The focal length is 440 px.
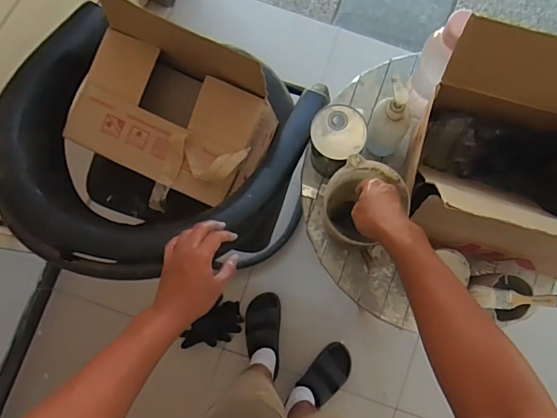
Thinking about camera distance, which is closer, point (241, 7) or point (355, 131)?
point (355, 131)

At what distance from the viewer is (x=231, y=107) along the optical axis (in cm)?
87.2

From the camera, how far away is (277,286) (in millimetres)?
1491

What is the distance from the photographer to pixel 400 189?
26.63 inches

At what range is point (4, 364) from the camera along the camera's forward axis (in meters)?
1.429

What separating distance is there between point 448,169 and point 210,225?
1.632 ft

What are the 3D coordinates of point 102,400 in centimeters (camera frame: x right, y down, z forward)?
(-17.1, 18.8, 43.6)

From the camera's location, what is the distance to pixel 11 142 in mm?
891

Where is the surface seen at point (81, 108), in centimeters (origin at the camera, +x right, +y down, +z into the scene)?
(-40.2, -20.5, 97.0)

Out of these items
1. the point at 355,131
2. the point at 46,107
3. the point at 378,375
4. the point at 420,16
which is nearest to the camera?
the point at 355,131

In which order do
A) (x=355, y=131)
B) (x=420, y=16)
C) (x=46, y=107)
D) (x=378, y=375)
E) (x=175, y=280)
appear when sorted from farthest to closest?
(x=420, y=16), (x=378, y=375), (x=46, y=107), (x=355, y=131), (x=175, y=280)

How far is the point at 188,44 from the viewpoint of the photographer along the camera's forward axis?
885mm

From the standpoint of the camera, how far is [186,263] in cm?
59.4

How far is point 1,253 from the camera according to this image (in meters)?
1.336

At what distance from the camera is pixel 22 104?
3.066 ft

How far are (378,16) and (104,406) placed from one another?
1.632 meters

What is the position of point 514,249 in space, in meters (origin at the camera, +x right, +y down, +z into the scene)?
(0.381, 0.064, 0.662)

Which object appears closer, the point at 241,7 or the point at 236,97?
the point at 236,97

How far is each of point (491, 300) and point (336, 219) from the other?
30.6cm

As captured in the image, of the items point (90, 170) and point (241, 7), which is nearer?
point (90, 170)

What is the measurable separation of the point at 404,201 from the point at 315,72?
1143mm

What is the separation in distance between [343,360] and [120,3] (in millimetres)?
1121

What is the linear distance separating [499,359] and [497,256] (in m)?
0.404
